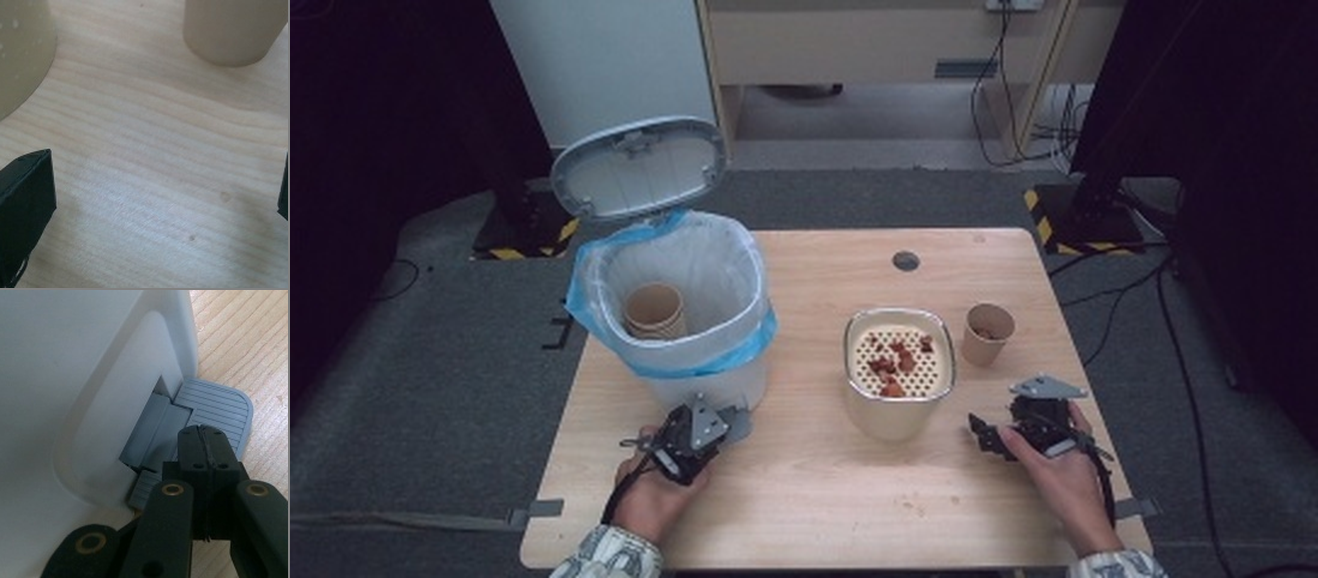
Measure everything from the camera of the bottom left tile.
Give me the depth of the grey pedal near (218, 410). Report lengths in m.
Approximately 0.110 m
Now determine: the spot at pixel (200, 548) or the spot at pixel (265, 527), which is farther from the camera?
The spot at pixel (200, 548)
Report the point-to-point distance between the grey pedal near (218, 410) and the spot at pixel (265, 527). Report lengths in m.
Approximately 0.064 m
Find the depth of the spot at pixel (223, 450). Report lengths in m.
Approximately 0.082 m
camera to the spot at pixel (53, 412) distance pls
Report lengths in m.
Approximately 0.059 m
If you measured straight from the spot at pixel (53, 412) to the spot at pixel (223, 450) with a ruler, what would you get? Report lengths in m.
Approximately 0.052 m
